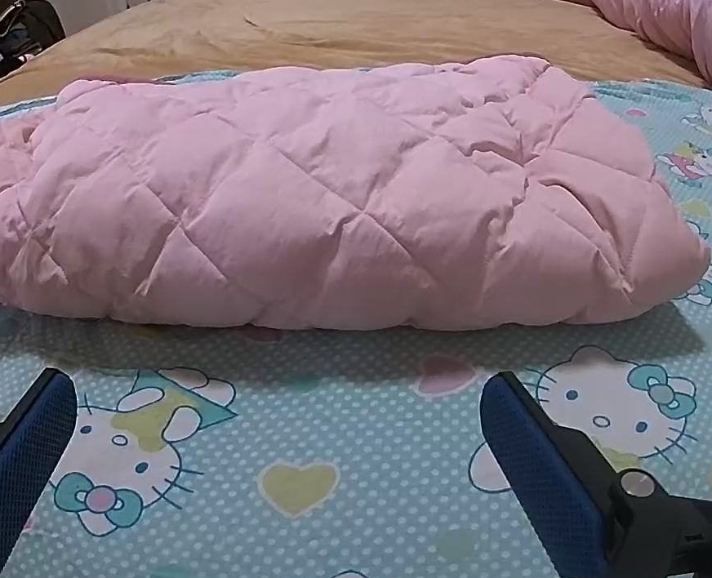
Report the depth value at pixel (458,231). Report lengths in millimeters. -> Its depth is about 245 millimeters.
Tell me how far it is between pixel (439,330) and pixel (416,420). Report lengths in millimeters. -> Around 67 millimeters.
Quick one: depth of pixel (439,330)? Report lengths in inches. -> 11.6 inches, roughly.
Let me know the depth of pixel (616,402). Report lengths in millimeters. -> I'd say 241 millimeters.
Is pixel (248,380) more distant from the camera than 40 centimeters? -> nope
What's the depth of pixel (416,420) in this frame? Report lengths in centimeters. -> It's about 24.5 centimeters away.
